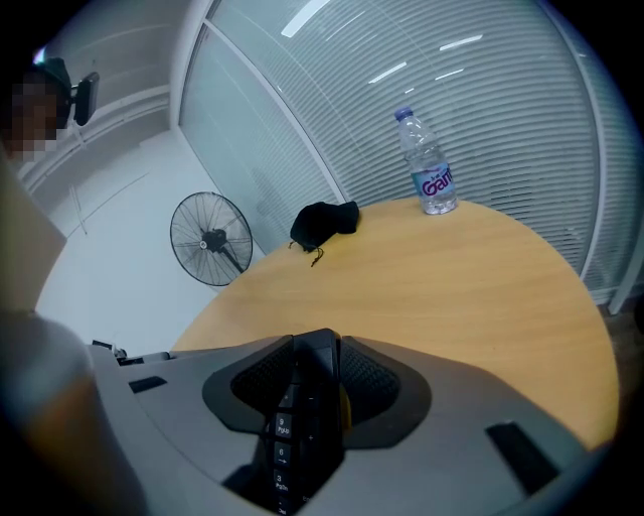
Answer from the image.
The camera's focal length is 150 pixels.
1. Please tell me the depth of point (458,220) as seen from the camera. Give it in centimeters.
Approximately 18.0 cm
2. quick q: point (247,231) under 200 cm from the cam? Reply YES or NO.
YES
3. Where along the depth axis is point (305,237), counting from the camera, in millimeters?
Approximately 431 mm
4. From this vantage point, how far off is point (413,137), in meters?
Approximately 0.184 m
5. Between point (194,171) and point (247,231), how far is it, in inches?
Approximately 34.2 in
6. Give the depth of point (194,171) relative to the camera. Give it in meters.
Approximately 1.071 m
